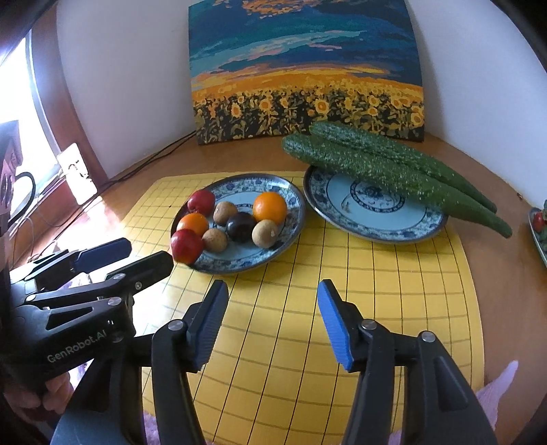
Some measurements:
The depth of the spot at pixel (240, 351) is 13.5 cm.
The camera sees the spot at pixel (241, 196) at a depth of 25.5 cm.
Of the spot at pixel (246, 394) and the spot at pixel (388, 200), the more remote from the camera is the spot at pixel (388, 200).
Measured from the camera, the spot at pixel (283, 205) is 19.6 cm away.
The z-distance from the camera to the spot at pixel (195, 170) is 34.9 cm.
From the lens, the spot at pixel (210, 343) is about 7.5 cm away.
